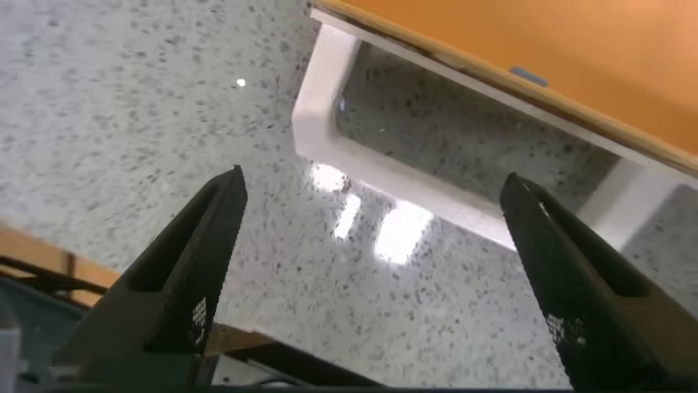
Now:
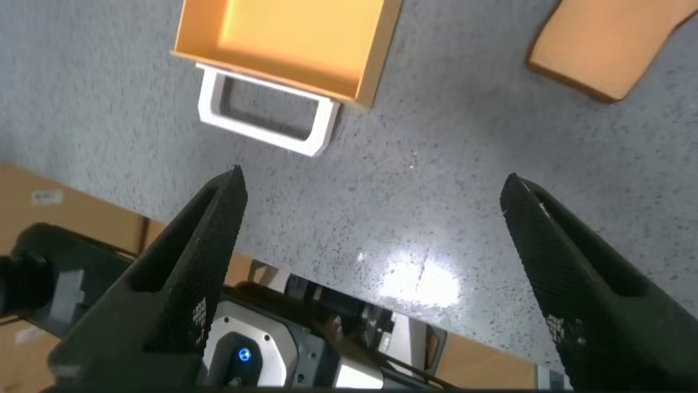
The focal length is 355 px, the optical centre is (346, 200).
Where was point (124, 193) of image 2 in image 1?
[90, 237]
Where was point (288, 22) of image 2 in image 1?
out of view
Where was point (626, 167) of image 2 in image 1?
out of view
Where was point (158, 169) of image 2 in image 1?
[164, 206]
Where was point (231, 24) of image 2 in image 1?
out of view
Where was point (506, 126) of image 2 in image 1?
out of view
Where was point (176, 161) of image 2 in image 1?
hidden
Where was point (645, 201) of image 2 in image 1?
out of view
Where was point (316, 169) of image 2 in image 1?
hidden
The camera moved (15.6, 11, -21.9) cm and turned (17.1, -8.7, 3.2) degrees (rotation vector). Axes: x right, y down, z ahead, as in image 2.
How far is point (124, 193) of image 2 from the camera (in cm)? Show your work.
Match in image 1: (90, 237)
Lens distortion: small
With the camera's turn undone = (90, 237) rotated by (-17.1, 8.7, -3.2) degrees = (153, 355)
Shift in y = 355 - 193 = 162 px
Pixels from centre = 355 - 200 = 155 px
Depth = (focal length * move down - pixels from centre * move ahead) / shift = (355 * 11 - 155 * (-21.9)) / 162 = (3905 - (-3394.5)) / 162 = 7299.5 / 162 = 45.1 cm
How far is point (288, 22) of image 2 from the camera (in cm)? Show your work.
Match in image 1: out of view, so can't triangulate
Depth: about 37.2 cm
